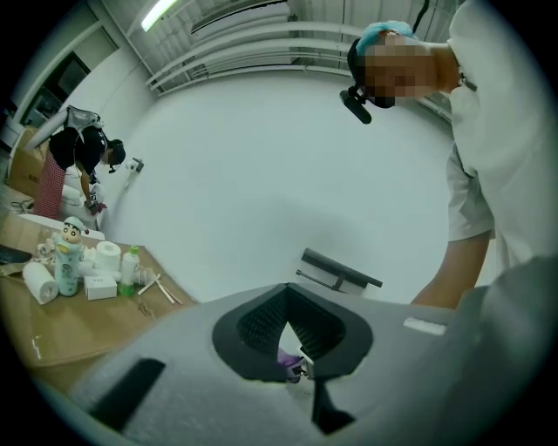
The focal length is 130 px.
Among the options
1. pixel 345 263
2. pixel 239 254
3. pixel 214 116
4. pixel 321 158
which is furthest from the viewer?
pixel 214 116

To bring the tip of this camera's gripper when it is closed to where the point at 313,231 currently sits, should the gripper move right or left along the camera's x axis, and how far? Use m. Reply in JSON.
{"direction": "right", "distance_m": 0.106}

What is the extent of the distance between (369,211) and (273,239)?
42.3cm

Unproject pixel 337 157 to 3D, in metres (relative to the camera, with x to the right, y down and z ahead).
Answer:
(0.261, -0.311, 0.585)

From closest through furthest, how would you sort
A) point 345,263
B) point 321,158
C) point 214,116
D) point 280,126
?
point 345,263
point 321,158
point 280,126
point 214,116

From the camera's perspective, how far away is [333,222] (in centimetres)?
51.2

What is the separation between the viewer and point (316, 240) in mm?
503

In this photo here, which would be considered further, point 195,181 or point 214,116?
point 214,116

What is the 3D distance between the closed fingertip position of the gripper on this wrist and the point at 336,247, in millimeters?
428

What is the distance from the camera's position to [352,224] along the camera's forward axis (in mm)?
501

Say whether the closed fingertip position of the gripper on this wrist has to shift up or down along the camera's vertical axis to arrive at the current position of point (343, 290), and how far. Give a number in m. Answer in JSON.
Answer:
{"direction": "down", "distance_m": 0.218}

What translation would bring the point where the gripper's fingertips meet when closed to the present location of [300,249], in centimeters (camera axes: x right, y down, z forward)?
(5.3, 6.1, 39.2)

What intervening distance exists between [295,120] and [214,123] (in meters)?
0.61

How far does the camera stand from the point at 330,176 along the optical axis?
563 mm

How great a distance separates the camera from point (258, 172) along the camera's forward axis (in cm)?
60.9

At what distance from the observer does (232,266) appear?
51.5 cm

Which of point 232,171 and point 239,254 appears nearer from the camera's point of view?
point 239,254

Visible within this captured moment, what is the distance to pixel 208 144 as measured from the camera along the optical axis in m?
0.72

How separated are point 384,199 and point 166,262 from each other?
1136mm

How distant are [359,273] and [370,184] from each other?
0.41m

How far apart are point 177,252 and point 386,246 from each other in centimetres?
98.6

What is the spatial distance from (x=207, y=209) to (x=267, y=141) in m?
0.48

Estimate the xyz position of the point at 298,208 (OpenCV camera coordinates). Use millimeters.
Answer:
(58, -49, 542)

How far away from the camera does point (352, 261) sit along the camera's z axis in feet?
1.53

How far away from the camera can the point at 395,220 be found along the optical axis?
480 mm

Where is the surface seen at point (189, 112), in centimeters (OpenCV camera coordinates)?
(-95.2, -108.1, 92.2)
